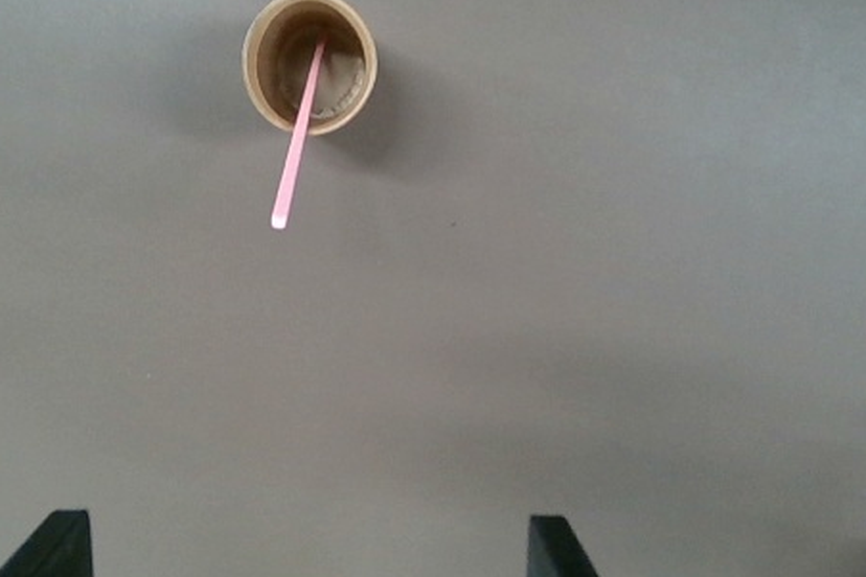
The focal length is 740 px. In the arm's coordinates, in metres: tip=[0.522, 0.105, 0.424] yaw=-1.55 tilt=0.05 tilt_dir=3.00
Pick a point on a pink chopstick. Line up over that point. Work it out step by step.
Pink chopstick: pixel (313, 75)
Where the gripper would land: (352, 248)
Error right in the picture ~ -0.021 m
Error up in the picture ~ 0.126 m
Picture right, in the arm's axes = (cos(yaw), sin(yaw)) = (cos(-1.55), sin(-1.55)) = (0.021, -1.000)
Picture up, in the arm's axes = (-sin(yaw), cos(yaw)) = (1.000, 0.021)
Move = error right * picture right + error up * picture up = -0.021 * (0.021, -1.000) + 0.126 * (1.000, 0.021) = (0.126, 0.024) m
Goal = tip + move = (0.522, 0.105) + (0.126, 0.024) = (0.648, 0.129) m
Distance to move = sqrt(0.126**2 + 0.024**2) = 0.128 m
Lined up before the move (within 0.02 m)? 0.128 >= 0.02, so no
